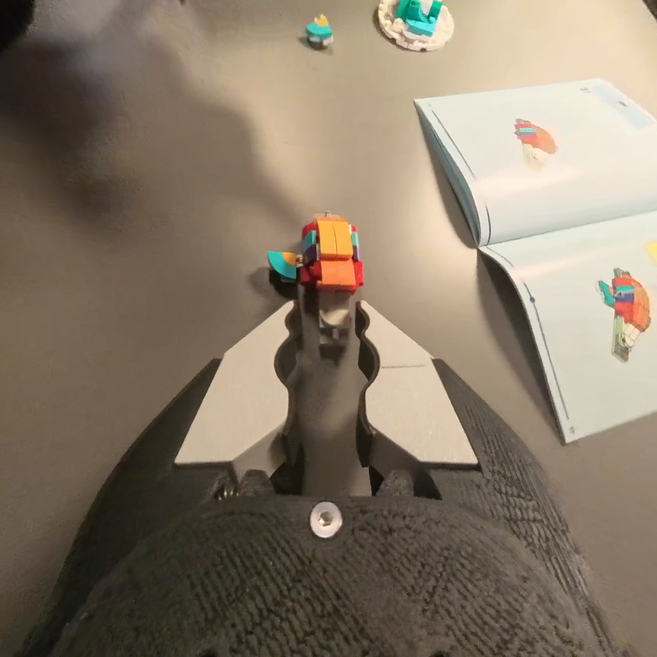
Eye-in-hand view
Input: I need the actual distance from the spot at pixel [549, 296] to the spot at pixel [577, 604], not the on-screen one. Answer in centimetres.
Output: 15.6
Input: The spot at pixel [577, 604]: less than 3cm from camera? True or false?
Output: false
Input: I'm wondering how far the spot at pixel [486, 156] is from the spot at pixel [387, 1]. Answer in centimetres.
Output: 16.8
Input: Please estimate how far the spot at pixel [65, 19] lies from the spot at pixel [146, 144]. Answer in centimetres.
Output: 12.7
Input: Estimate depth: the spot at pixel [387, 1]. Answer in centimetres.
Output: 22.6
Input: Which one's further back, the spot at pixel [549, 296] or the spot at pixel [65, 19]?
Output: spot at pixel [65, 19]
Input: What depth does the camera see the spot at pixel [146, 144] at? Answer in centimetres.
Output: 17.6
